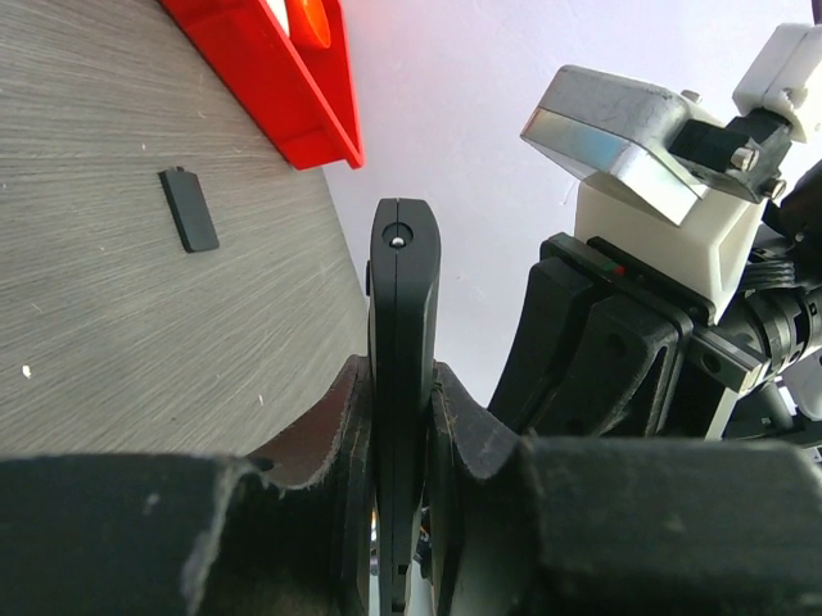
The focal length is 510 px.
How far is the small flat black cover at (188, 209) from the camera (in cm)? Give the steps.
True size ≈ 5.8 cm
Edges: (175, 169), (202, 250)
Size in pixels = √((202 - 175)² + (250 - 169)²) = 85 px
Distance = focal length × true size / size in pixels = 510 × 5.8 / 85 = 34.8 cm
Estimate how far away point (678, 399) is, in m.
0.17
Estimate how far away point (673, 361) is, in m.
0.15
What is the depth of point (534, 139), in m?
0.14
